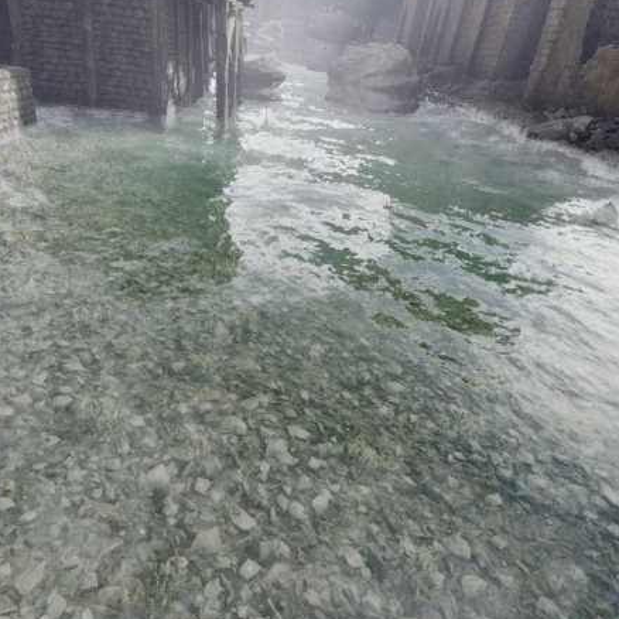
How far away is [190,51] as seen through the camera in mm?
20496

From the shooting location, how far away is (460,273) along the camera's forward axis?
31.2 feet

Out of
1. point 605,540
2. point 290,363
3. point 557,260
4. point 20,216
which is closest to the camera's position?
point 605,540

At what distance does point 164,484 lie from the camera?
3.98 meters

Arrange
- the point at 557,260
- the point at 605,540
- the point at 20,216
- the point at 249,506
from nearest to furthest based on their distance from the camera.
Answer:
the point at 249,506 < the point at 605,540 < the point at 20,216 < the point at 557,260

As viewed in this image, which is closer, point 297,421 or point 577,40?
point 297,421

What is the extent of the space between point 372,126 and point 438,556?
23766mm

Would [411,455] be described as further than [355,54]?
No

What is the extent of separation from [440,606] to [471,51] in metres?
39.8

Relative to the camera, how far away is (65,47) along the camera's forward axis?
1563 cm

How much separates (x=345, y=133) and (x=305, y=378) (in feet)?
62.0

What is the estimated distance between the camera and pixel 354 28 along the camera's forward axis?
246ft

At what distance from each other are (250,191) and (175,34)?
1049 centimetres

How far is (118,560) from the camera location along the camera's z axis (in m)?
3.31

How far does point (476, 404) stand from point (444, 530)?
208 cm

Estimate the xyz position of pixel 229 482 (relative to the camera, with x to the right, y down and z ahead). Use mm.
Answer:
(-760, 1610, 4102)

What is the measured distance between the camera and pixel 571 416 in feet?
19.9

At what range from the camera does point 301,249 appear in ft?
30.6

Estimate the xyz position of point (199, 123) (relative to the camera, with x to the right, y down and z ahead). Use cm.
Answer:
(-474, -787, 1895)

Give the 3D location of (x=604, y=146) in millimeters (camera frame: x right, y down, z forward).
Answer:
(11997, -6729, 20468)

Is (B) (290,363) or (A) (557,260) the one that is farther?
(A) (557,260)

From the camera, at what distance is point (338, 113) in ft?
88.9

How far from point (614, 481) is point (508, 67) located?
3287cm
